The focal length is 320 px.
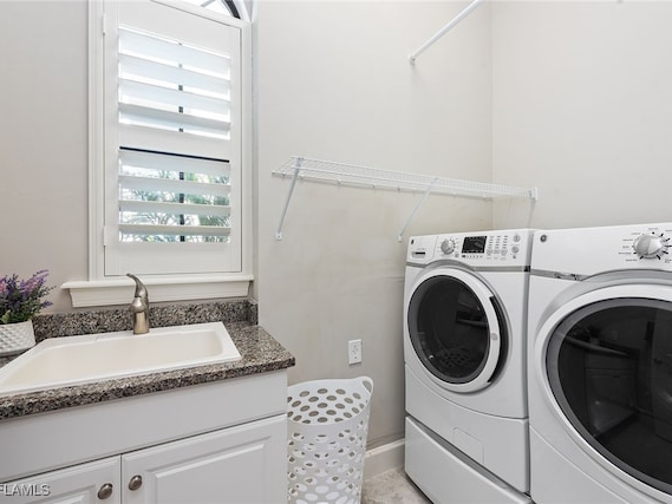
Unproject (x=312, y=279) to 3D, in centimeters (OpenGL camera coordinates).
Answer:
(-11, -13, -158)

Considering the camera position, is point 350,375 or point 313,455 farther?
point 350,375

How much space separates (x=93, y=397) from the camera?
0.82 meters

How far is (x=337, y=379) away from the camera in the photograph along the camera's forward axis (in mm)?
1580

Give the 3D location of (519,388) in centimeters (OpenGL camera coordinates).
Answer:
(64, -48, -109)

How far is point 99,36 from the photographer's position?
134 centimetres

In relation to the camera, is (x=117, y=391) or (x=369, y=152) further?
(x=369, y=152)

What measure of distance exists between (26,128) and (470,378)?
1.96m

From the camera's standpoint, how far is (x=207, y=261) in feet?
4.98

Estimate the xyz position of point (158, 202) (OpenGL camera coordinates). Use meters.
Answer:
(-0.77, 0.22, -1.41)

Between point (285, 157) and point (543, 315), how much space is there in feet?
4.06

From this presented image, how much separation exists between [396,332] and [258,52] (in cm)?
157

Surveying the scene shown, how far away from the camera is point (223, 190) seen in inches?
60.2

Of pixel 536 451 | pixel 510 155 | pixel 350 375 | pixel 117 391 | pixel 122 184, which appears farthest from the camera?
pixel 510 155

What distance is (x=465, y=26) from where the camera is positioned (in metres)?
2.07

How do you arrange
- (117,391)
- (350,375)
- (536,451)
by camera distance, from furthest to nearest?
(350,375)
(536,451)
(117,391)

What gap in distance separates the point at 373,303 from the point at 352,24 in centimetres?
149

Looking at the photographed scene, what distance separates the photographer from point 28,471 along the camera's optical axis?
2.59 feet

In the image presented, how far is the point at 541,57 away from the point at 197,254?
2.22 m

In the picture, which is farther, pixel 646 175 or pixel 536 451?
pixel 646 175

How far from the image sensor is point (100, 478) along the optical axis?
85 centimetres

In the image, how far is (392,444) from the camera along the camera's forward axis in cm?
175

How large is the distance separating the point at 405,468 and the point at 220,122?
77.0 inches
